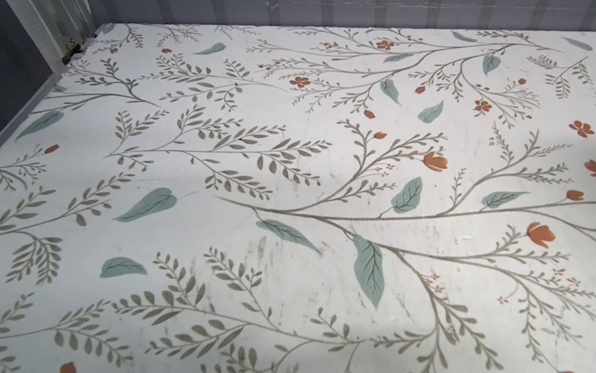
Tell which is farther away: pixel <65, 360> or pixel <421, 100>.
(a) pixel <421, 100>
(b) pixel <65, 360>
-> (a) pixel <421, 100>
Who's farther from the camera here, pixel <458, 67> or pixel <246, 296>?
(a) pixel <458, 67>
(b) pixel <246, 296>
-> (a) pixel <458, 67>
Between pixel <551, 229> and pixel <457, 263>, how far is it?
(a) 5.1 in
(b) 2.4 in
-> (b) 2.4 in
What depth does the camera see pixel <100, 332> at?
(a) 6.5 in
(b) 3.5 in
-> (a) 6.5 in
